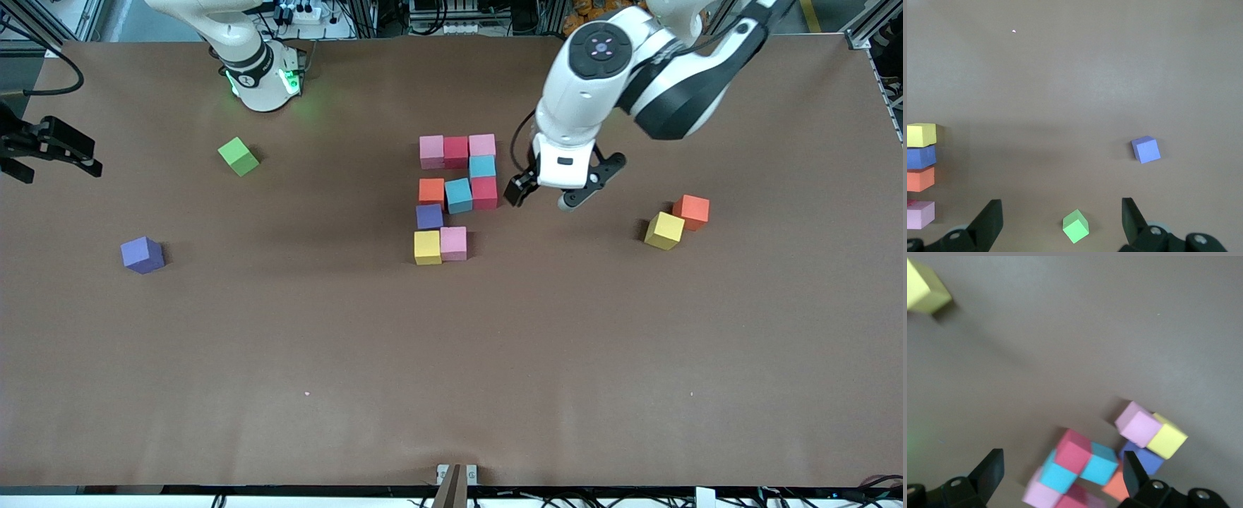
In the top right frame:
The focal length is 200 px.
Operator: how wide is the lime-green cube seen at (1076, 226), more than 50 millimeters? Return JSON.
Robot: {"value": true}
